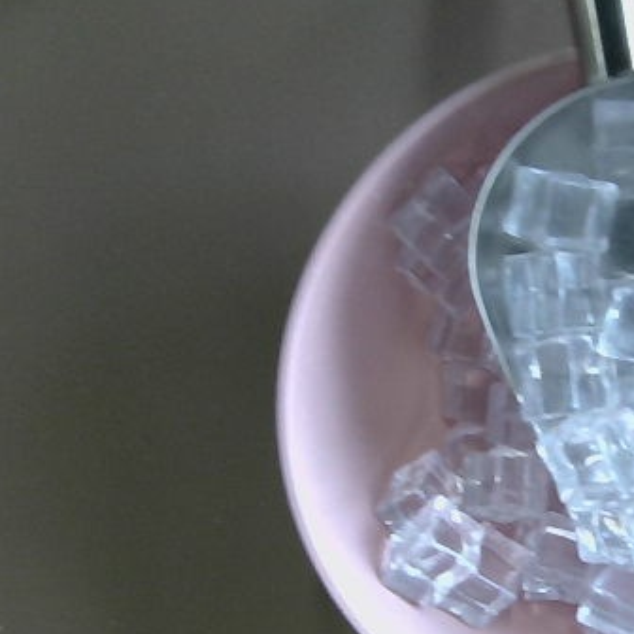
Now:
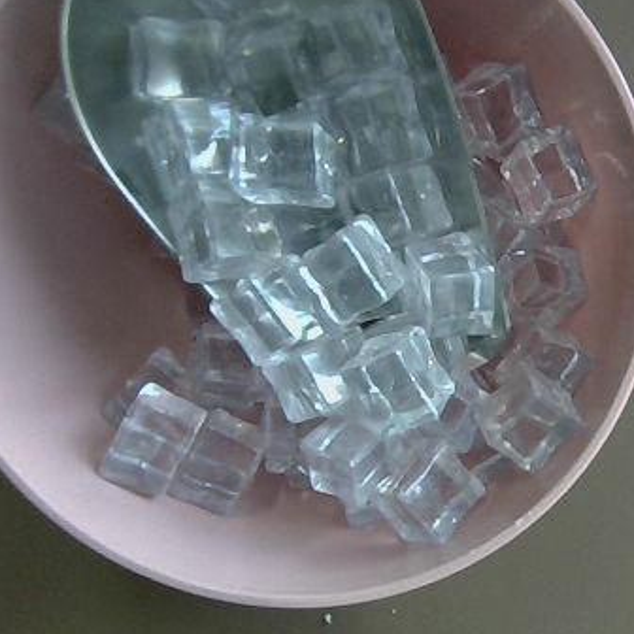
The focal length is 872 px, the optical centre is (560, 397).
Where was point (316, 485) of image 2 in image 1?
[581, 618]
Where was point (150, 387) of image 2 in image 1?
[440, 500]
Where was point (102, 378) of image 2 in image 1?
[374, 472]
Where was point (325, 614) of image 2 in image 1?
out of view
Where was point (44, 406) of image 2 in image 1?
[344, 507]
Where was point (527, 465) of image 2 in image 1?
out of view
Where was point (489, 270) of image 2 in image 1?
out of view
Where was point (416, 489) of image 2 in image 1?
out of view
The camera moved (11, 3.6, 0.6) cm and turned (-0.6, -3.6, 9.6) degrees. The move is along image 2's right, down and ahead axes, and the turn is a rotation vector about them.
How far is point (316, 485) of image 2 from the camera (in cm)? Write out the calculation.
Match in image 1: (581, 618)
Lens distortion: small
Corrected for the turn = (581, 618) rotated by (0.6, 3.6, -9.6) degrees = (672, 598)
Parallax in x = 672 - 316 = 356 px
Pixels from centre = 672 - 560 = 112 px
Depth = (focal length * move right - pixels from centre * move ahead) / parallax = (872 * 11 - 112 * 0.6) / 356 = (9592 - 67.2) / 356 = 9524.8 / 356 = 26.8 cm
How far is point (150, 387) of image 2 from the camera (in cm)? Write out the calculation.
Match in image 1: (440, 500)
Lens distortion: small
Corrected for the turn = (440, 500) rotated by (0.6, 3.6, -9.6) degrees = (513, 504)
Parallax in x = 513 - 150 = 363 px
Pixels from centre = 513 - 560 = -47 px
Depth = (focal length * move right - pixels from centre * move ahead) / parallax = (872 * 11 - (-47) * 0.6) / 363 = (9592 - (-28.2)) / 363 = 9620.2 / 363 = 26.5 cm
